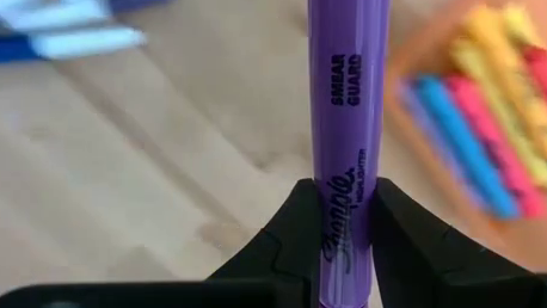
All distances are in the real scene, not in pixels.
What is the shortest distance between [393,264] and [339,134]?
30 mm

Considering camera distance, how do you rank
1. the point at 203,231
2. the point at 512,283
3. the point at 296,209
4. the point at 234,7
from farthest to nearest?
the point at 203,231
the point at 234,7
the point at 296,209
the point at 512,283

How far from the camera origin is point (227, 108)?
0.819 feet

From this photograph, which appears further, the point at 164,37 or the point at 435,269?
the point at 164,37

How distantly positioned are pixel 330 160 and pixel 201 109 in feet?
0.560

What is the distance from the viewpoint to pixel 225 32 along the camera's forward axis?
0.239 m

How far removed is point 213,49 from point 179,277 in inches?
6.07

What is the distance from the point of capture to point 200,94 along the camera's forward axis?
0.247m

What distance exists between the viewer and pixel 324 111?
0.288 feet

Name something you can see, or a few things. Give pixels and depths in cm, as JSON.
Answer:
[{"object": "purple marker", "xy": [348, 78], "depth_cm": 8.2}]

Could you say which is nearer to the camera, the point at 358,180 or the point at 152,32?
the point at 358,180

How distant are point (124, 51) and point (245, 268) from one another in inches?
8.25

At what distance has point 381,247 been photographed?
3.40 inches

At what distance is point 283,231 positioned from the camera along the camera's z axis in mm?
75

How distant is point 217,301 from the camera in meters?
0.035

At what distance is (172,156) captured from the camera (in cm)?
25.4

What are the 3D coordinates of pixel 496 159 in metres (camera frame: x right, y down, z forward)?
(0.154, 0.004, 0.253)

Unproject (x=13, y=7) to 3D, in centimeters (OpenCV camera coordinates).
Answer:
(-13.9, -7.9, 21.9)
